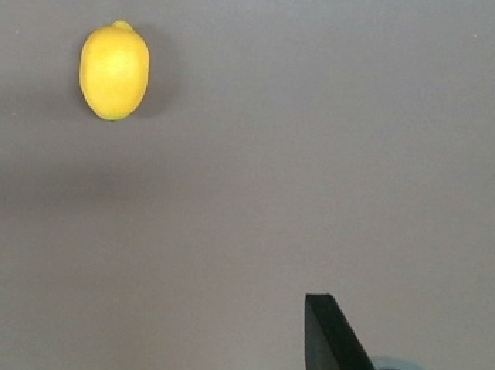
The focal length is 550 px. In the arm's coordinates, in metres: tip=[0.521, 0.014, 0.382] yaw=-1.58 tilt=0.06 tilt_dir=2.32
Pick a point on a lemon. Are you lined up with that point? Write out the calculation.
Lemon: at (114, 53)
Spot straight below the gripper: (181, 105)
Offset right in the picture ~ -0.058 m
Offset up in the picture ~ 0.055 m
Picture right, in the arm's axes = (cos(yaw), sin(yaw)) = (cos(-1.58), sin(-1.58)) = (-0.009, -1.000)
Picture up, in the arm's axes = (-sin(yaw), cos(yaw)) = (1.000, -0.009)
Move = offset right * picture right + offset up * picture up = -0.058 * (-0.009, -1.000) + 0.055 * (1.000, -0.009) = (0.056, 0.058) m
New position = tip + move = (0.521, 0.014) + (0.056, 0.058) = (0.577, 0.072) m
Distance to move = sqrt(0.056**2 + 0.058**2) = 0.081 m
Lined up (within 0.02 m)? 0.081 >= 0.02, so no
